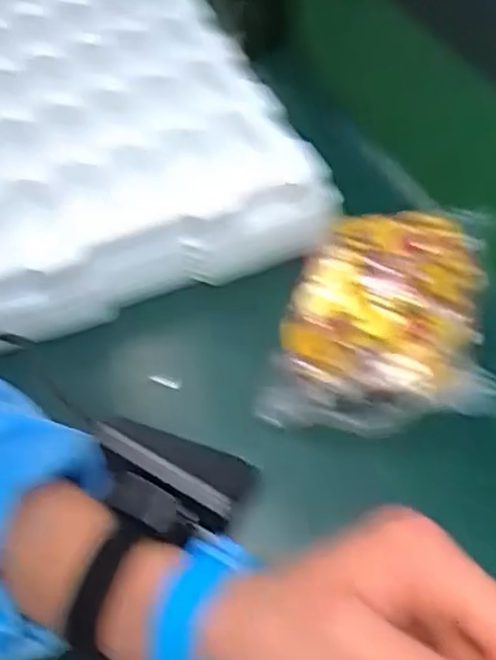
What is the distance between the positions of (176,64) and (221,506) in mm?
415

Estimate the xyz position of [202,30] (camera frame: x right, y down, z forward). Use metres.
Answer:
(-0.038, -0.250, 0.605)

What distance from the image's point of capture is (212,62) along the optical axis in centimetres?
58.0

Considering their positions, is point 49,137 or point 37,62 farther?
point 37,62

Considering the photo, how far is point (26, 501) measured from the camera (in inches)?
12.21

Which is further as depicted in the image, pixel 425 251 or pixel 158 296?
pixel 158 296

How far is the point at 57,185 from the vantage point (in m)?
0.495

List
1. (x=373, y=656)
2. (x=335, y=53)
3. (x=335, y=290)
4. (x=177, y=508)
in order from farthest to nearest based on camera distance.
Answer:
(x=335, y=53) > (x=335, y=290) > (x=177, y=508) > (x=373, y=656)

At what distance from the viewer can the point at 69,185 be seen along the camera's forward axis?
19.46 inches

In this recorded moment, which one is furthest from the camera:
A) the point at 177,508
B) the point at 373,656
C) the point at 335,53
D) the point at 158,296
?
the point at 335,53

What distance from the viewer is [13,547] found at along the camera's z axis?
0.303 metres

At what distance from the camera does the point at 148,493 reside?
11.57 inches

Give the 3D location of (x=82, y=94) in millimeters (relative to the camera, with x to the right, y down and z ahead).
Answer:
(-128, -182, 558)

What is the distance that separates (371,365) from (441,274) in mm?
76

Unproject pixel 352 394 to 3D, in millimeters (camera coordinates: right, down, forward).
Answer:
(55, 34, 383)

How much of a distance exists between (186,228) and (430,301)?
15.2 cm

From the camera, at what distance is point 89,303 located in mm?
463

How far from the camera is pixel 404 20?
103.6 cm

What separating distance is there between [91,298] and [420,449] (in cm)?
22.4

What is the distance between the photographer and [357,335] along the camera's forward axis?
0.397 m

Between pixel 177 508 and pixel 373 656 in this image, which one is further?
pixel 177 508

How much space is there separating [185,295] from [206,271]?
0.080ft

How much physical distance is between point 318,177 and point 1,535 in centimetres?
29.1
